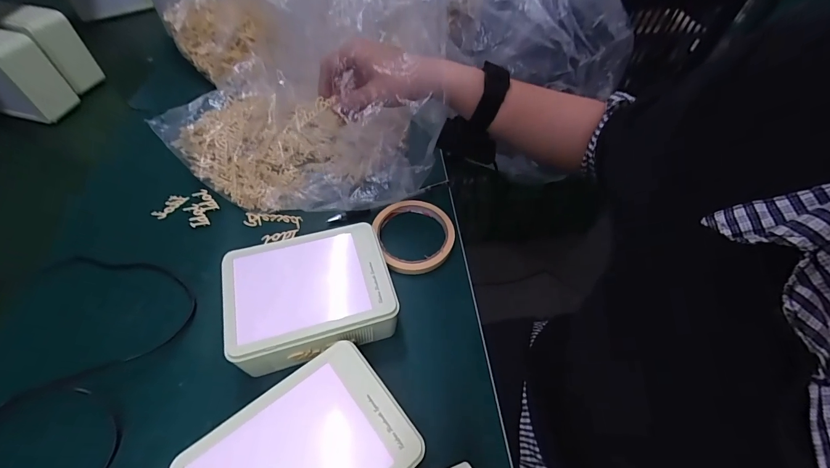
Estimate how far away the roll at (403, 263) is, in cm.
40.4
